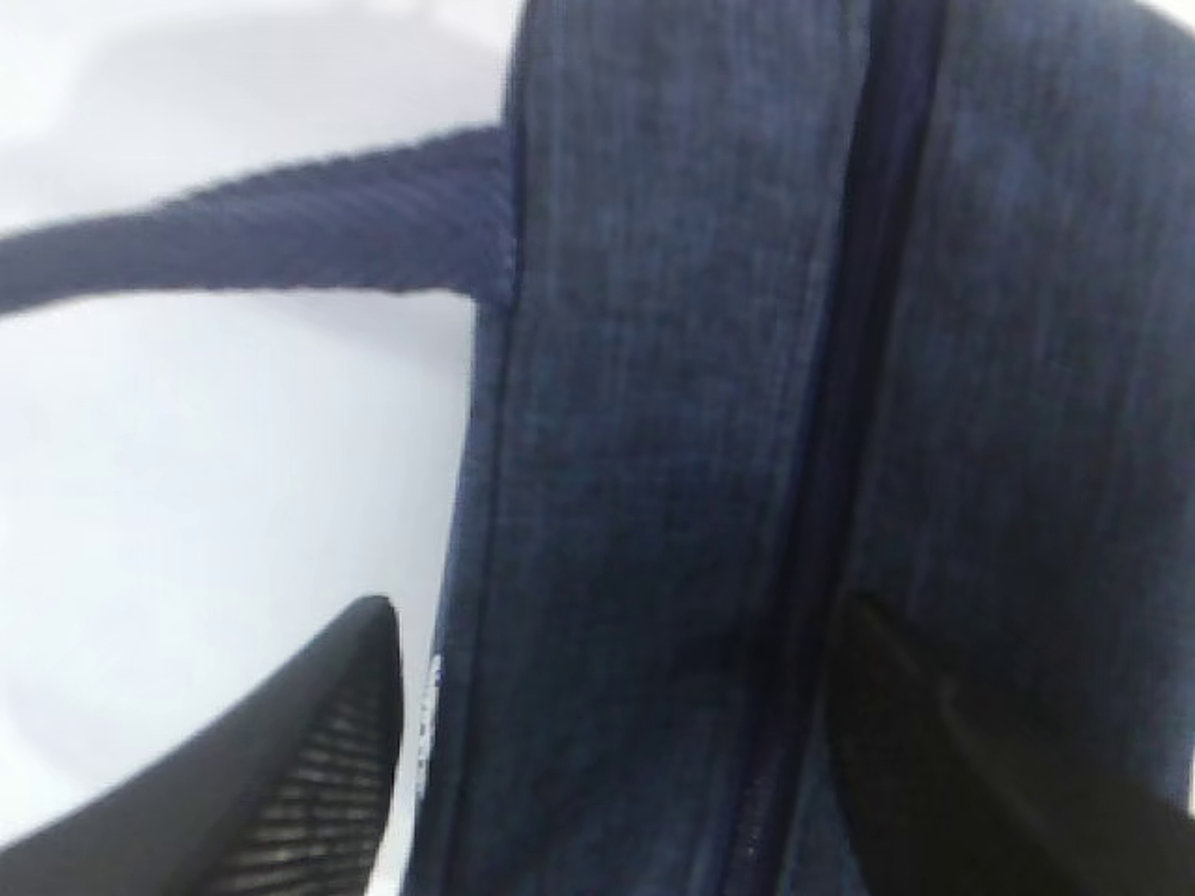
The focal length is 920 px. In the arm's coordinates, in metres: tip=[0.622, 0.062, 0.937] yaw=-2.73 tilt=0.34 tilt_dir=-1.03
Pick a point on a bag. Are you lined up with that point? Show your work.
Bag: pixel (815, 182)
Going straight down, the gripper lands at: (618, 689)
Offset right in the picture ~ 0.022 m
Offset up in the picture ~ 0.063 m
Picture right, in the arm's axes = (cos(yaw), sin(yaw)) = (cos(-2.73), sin(-2.73)) = (-0.916, -0.400)
Picture up, in the arm's axes = (-sin(yaw), cos(yaw)) = (0.400, -0.916)
Move = offset right * picture right + offset up * picture up = 0.022 * (-0.916, -0.400) + 0.063 * (0.400, -0.916) = (0.005, -0.067) m
New position = tip + move = (0.622, 0.062) + (0.005, -0.067) = (0.627, -0.005) m
Length of the move = sqrt(0.005**2 + (-0.067)**2) = 0.067 m
Lined up (within 0.02 m)? 0.067 >= 0.02, so no
